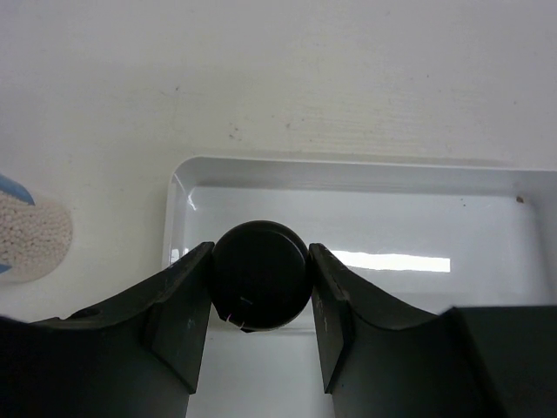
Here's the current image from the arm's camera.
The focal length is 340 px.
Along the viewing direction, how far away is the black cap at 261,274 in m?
0.127
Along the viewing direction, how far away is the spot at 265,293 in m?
0.126
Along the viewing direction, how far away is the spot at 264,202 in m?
0.244
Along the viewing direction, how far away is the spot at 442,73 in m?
0.285
